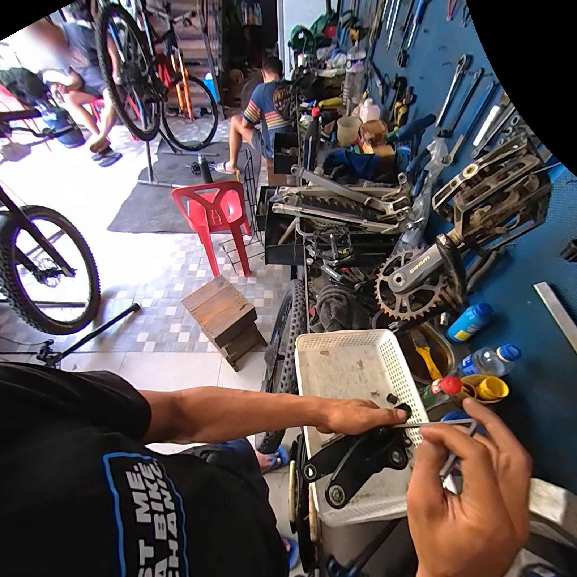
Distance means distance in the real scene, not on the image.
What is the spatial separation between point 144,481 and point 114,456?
35 millimetres

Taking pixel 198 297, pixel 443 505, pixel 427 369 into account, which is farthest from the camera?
pixel 198 297

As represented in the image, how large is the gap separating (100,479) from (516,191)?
0.474 m

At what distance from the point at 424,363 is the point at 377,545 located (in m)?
0.370

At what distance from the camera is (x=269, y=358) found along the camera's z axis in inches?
42.39

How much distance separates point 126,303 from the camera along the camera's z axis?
1.699 metres

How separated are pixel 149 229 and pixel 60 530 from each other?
2.331 metres

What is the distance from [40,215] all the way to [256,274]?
1248mm

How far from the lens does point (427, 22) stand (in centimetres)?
81.9

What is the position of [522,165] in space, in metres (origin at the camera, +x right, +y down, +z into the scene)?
(0.237, -0.125, 0.251)

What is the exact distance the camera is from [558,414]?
443 mm

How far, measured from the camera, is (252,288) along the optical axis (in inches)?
70.77

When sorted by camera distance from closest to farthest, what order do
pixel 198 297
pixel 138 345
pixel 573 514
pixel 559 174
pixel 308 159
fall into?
1. pixel 573 514
2. pixel 559 174
3. pixel 308 159
4. pixel 198 297
5. pixel 138 345

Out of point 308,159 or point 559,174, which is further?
point 308,159

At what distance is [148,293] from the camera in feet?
5.798

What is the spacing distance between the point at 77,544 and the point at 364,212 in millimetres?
812

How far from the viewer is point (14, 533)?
140 millimetres

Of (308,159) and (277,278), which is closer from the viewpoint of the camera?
(308,159)

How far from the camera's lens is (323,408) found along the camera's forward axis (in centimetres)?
38.4

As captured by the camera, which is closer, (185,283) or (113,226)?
(185,283)

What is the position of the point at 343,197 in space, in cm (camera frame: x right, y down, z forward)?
(19.0, -31.5, 85.1)

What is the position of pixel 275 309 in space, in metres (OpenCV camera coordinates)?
(-0.091, 0.147, 1.745)

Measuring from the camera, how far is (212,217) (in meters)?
1.467
